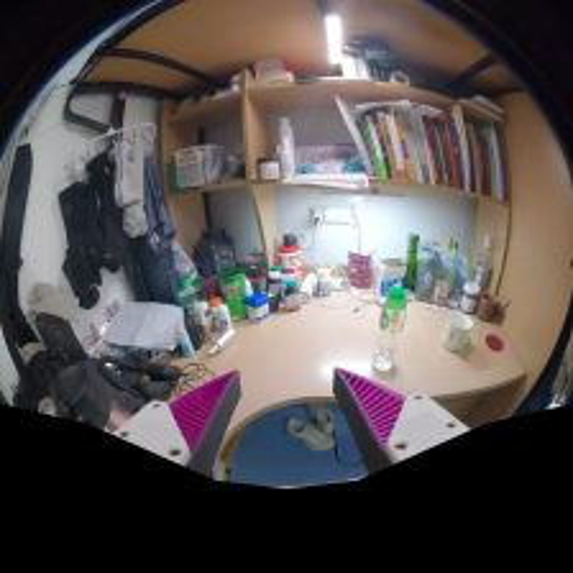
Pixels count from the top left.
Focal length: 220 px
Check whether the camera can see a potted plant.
no
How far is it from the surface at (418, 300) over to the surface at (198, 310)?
approx. 82.5 cm
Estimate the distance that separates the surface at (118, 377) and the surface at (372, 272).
approx. 95.3 cm
